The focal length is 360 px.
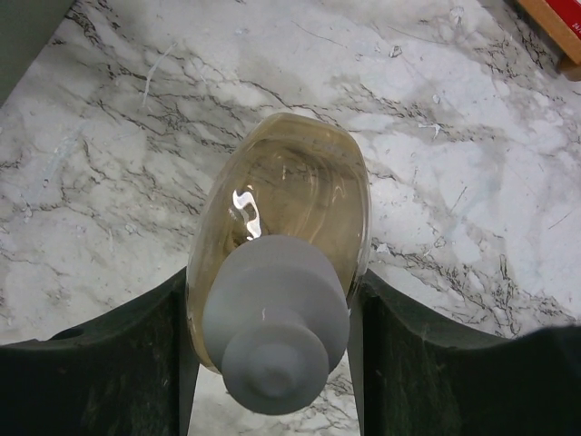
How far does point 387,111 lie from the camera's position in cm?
23.9

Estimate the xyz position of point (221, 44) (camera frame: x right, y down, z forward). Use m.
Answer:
(-0.044, -0.109, 0.223)

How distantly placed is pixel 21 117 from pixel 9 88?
17mm

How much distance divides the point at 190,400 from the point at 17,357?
83mm

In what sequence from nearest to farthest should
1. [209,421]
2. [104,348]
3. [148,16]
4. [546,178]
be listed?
[104,348]
[148,16]
[546,178]
[209,421]

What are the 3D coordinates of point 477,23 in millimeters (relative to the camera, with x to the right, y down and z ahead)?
(121, -128, 230)

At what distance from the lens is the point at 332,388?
0.286m

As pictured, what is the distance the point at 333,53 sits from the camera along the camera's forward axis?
0.750 feet

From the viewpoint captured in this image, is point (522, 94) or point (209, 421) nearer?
point (522, 94)

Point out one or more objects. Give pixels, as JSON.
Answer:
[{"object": "amber pump bottle", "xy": [290, 196]}]

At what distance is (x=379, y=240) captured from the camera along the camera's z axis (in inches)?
10.22

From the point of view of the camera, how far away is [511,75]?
24.0 centimetres

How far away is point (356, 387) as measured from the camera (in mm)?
118

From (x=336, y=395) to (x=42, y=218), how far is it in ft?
0.834

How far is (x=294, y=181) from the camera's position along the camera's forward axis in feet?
0.351

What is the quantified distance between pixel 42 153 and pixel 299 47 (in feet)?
0.588

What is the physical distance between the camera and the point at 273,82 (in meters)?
0.230

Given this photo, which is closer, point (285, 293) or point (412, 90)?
point (285, 293)
